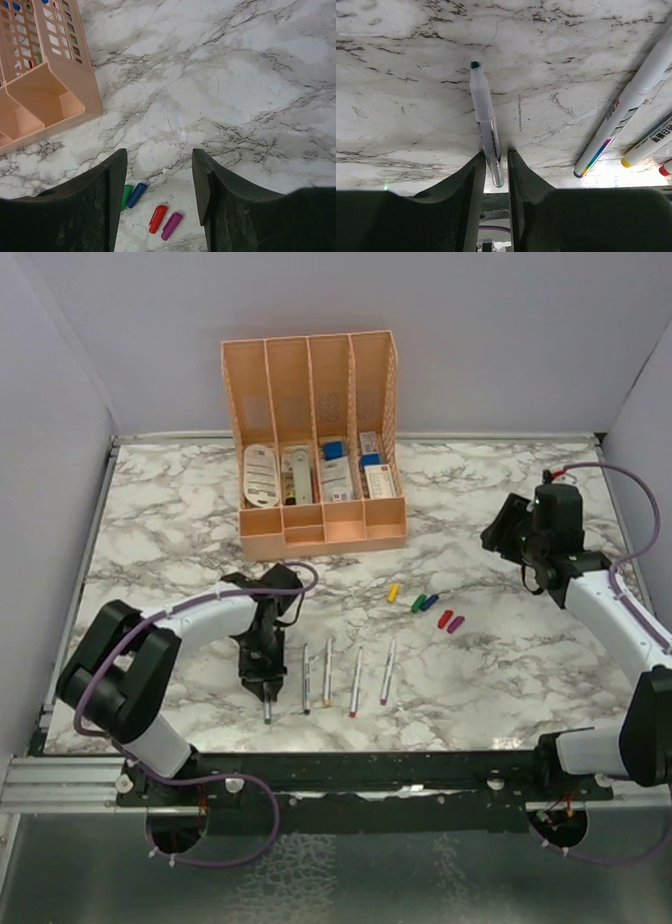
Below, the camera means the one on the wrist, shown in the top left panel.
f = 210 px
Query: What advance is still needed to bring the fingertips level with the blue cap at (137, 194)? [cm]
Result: Still 3.3 cm.
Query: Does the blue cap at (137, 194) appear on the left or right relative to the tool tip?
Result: Left for the blue cap at (137, 194).
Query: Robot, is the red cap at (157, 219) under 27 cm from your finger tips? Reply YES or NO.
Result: YES.
